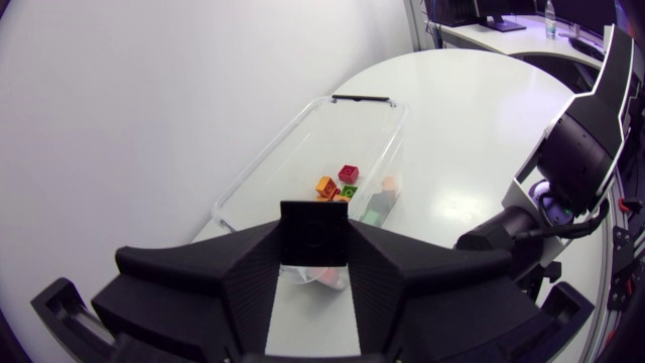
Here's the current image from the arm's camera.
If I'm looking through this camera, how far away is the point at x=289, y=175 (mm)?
386 millimeters
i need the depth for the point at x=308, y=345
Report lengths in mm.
269 millimeters
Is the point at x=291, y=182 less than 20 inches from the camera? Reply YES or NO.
YES
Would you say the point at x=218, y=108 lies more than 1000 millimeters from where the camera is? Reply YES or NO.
NO
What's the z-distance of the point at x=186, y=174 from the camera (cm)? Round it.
49 centimeters
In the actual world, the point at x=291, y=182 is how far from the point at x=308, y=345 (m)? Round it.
0.28 meters
